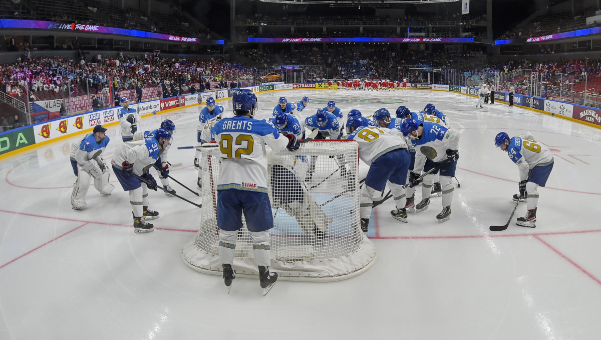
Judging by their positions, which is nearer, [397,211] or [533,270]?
[533,270]

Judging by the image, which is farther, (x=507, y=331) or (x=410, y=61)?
(x=410, y=61)

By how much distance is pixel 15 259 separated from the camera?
215 inches

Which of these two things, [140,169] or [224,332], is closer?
[224,332]

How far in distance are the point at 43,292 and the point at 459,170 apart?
8.27m

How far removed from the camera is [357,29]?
170ft

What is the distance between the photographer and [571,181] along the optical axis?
8.70 meters

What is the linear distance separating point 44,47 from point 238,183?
2771 centimetres

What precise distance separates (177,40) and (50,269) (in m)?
37.7

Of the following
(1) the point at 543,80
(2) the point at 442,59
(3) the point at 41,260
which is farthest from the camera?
(2) the point at 442,59

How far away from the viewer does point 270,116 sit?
20031 mm

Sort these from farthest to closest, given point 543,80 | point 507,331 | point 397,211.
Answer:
point 543,80, point 397,211, point 507,331

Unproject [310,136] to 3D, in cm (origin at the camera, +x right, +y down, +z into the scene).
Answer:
(18, -58, 742)

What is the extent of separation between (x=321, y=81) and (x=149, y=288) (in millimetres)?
39608

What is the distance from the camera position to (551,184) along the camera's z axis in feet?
28.0

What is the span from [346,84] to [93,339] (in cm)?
3557

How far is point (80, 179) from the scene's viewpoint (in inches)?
292

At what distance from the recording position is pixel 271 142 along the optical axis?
13.7ft

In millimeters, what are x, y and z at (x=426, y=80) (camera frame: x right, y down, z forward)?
(12498, -8821, 42656)

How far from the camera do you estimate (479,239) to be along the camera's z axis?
5.83 m

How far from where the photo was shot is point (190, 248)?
5387 mm

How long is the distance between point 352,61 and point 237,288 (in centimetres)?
4786

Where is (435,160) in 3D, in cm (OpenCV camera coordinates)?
(207, -14, 658)
